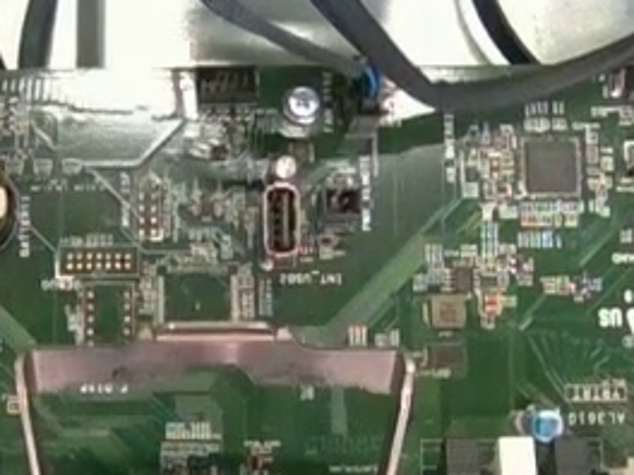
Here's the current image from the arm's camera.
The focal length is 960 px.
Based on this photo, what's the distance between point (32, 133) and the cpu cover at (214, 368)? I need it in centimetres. It comes to 6.3 cm.
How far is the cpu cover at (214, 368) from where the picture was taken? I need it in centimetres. The camera is 19.0 cm from the cpu cover at (214, 368).
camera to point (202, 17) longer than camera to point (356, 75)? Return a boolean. True
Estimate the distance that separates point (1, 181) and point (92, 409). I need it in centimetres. Around 5.0 cm.
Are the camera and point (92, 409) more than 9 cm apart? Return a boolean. True
